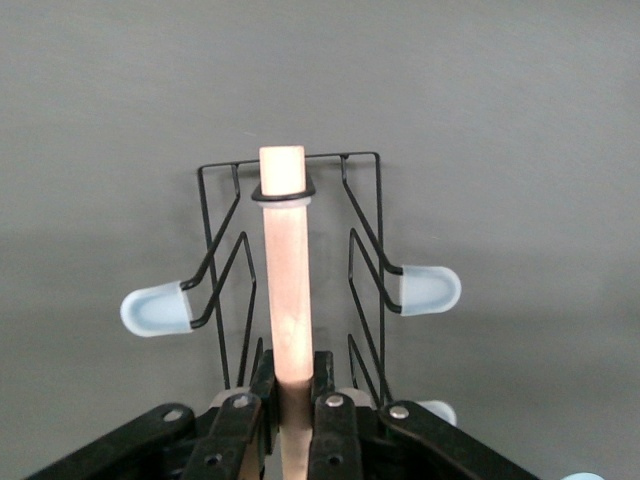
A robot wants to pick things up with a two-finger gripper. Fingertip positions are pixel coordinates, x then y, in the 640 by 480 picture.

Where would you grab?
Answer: [[196, 288], [235, 300]]

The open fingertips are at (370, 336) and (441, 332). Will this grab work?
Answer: No

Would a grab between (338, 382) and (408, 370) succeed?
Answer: Yes

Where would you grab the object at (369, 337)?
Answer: [[354, 381], [392, 368]]

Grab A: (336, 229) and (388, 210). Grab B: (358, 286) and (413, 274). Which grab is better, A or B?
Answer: A

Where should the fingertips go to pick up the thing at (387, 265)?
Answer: [[340, 213], [372, 201]]

